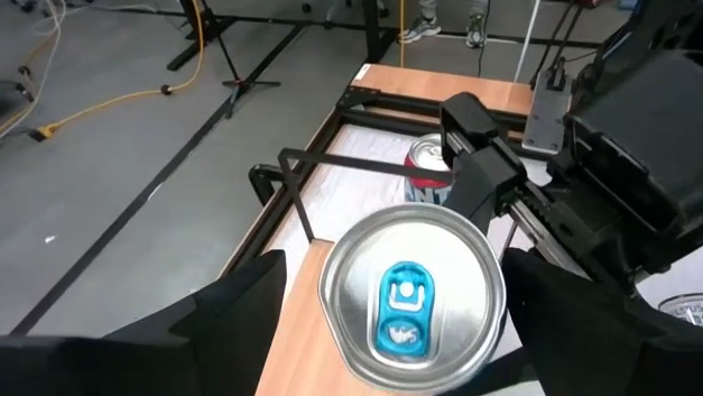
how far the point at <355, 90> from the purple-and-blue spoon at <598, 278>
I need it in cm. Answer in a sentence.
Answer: I can't find the purple-and-blue spoon in this picture.
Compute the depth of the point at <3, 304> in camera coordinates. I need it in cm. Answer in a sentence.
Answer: Seen from the camera, the point at <3, 304> lies at a depth of 140.4 centimeters.
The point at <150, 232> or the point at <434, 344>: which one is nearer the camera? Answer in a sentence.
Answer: Out of the point at <150, 232> and the point at <434, 344>, closest to the camera is the point at <434, 344>.
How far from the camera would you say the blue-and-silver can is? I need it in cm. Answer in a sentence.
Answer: The blue-and-silver can has a depth from the camera of 9.7 centimeters.
